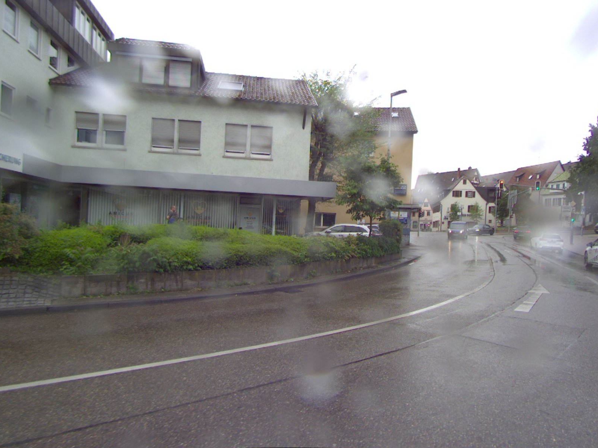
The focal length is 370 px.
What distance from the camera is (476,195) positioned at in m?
76.7

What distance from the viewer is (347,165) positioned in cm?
1472

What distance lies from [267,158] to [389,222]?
6.41 meters

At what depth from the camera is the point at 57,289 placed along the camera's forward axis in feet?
23.7

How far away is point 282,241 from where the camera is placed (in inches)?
445

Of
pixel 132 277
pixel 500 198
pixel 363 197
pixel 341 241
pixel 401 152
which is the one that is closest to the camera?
pixel 132 277

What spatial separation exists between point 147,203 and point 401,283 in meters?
11.7

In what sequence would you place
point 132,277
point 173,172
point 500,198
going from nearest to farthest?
point 132,277
point 173,172
point 500,198

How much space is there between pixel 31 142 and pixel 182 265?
35.0 feet

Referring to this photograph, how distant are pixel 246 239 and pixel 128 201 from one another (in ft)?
29.0

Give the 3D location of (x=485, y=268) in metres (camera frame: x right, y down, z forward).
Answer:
(7.18, 1.68, 14.31)

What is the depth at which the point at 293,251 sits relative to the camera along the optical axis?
11015 mm

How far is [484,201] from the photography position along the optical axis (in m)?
76.4

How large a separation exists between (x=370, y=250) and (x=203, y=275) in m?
7.32

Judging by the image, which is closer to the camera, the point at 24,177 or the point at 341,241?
the point at 341,241

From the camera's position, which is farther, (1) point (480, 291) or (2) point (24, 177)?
(2) point (24, 177)

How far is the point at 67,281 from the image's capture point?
7.28 metres

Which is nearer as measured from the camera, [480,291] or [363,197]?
[480,291]

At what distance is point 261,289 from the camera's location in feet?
31.3

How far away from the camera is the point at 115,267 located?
784 centimetres

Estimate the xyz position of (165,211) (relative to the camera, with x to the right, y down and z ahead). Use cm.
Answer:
(-562, -51, 1532)

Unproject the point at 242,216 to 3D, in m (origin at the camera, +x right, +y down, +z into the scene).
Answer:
(-2.75, -0.36, 17.70)

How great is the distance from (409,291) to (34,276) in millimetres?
8224
